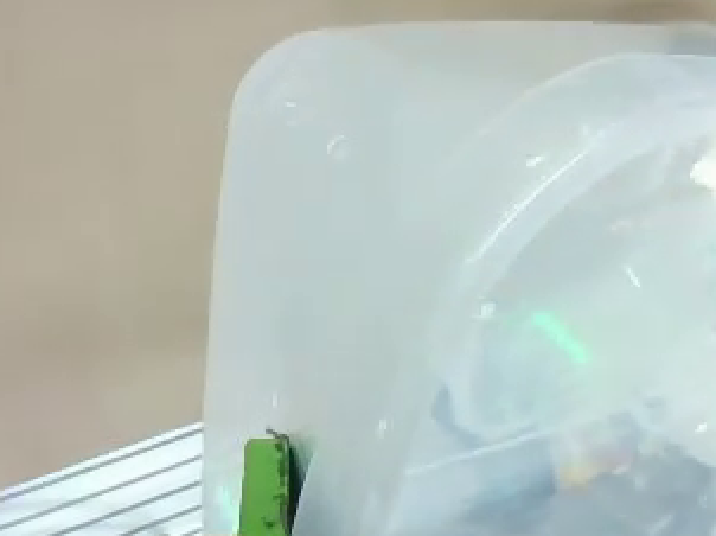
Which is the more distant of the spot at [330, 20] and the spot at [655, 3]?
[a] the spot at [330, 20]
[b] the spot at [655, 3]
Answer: b
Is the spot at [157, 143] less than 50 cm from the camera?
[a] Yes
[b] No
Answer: a
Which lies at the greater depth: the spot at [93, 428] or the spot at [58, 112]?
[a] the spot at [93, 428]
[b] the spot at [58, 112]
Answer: a
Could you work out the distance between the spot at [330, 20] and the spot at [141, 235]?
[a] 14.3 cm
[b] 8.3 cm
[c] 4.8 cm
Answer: a
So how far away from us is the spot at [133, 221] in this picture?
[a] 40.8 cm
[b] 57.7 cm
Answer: a
